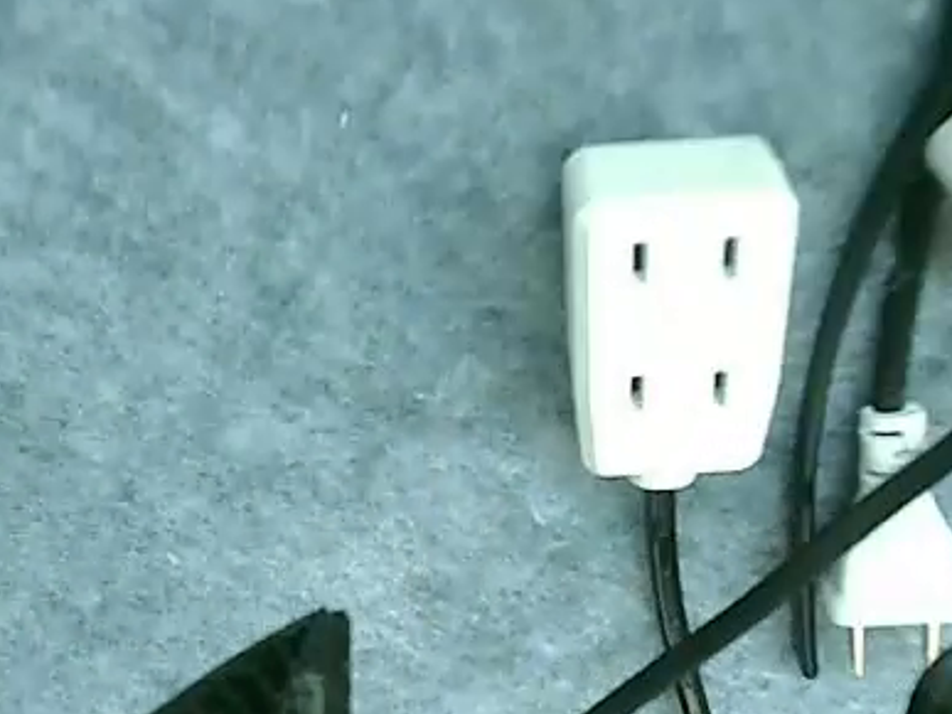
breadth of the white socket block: 3.1 cm
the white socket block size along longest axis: 5.2 cm
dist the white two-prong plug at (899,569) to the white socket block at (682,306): 6.8 cm
